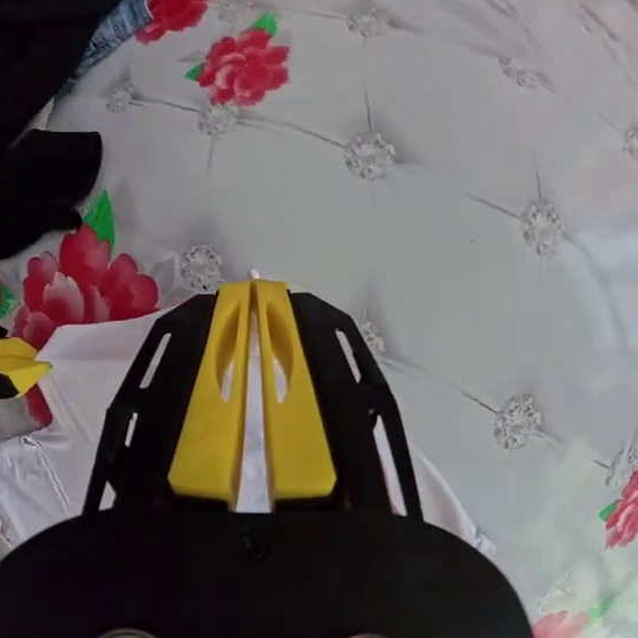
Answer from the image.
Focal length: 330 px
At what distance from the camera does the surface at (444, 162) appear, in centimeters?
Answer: 19.2 centimeters
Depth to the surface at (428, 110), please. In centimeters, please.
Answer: 19.2 centimeters
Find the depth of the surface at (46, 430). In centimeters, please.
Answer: 23.2 centimeters
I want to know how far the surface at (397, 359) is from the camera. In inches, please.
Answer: 7.9 inches
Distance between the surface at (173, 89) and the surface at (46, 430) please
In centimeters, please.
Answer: 34.1 centimeters
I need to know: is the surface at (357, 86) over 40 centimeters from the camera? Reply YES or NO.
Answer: NO
